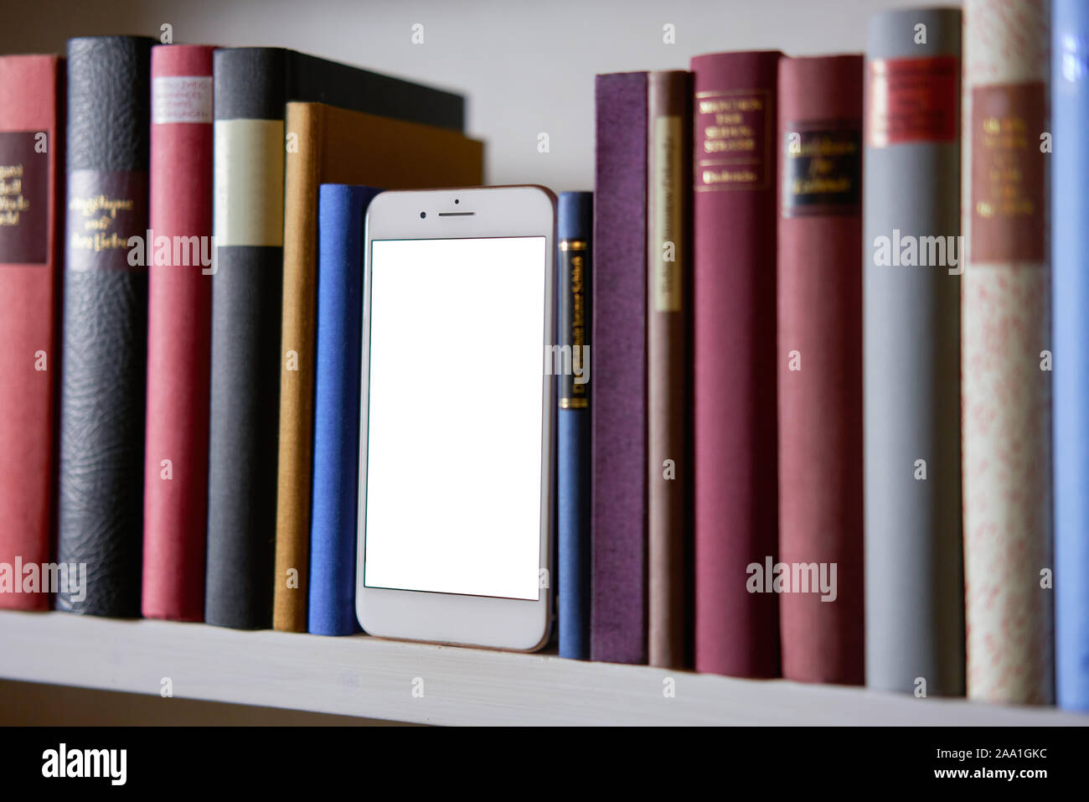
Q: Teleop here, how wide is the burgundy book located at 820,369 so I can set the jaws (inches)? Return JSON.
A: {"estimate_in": 1.0}
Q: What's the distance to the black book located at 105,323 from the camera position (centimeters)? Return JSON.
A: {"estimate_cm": 60.4}
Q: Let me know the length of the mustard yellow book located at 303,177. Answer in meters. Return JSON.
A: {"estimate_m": 0.183}
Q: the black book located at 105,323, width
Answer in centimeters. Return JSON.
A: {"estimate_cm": 2.9}
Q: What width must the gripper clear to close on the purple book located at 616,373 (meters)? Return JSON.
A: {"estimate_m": 0.016}
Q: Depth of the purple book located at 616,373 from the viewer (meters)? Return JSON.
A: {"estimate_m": 0.545}
